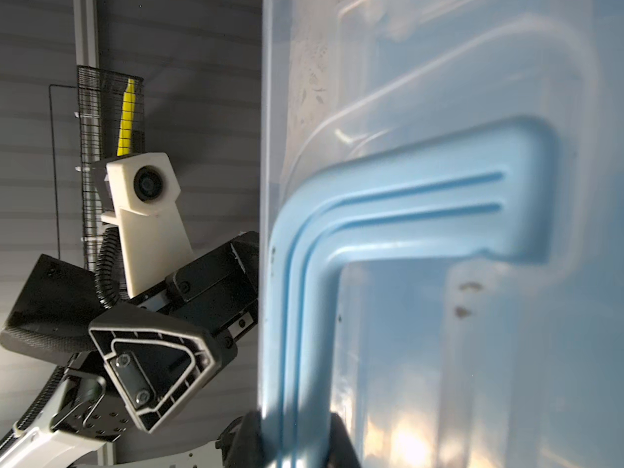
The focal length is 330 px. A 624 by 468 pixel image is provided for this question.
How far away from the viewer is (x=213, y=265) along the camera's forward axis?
8.93 inches

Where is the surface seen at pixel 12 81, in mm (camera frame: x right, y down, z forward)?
(-524, -250, 559)

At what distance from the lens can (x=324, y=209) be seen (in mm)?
68

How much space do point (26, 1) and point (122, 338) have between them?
2.283ft

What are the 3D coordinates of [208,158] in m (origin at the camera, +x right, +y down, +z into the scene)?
(-0.218, -0.147, 0.685)

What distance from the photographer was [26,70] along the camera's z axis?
56.4 cm

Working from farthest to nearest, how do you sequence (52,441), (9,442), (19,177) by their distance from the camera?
(19,177)
(9,442)
(52,441)

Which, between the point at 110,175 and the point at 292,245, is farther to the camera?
the point at 110,175

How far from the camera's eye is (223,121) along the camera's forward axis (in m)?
0.687

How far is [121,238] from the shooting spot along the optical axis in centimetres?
19.6

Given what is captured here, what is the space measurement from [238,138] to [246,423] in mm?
678

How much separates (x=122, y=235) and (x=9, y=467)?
292mm

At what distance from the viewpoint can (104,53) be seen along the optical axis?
0.600 metres

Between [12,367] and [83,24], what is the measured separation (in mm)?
617

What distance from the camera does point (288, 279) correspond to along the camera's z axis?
7.4 cm

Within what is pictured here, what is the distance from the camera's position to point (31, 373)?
624 mm

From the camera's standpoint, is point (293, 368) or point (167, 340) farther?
point (167, 340)

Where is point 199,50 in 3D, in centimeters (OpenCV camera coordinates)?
(-22.4, -33.9, 65.5)

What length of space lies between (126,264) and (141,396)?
0.244ft

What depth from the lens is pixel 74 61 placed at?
23.04 inches

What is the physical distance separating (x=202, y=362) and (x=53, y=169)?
0.645 m

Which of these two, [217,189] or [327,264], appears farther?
[217,189]

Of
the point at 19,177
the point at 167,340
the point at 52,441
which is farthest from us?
the point at 19,177
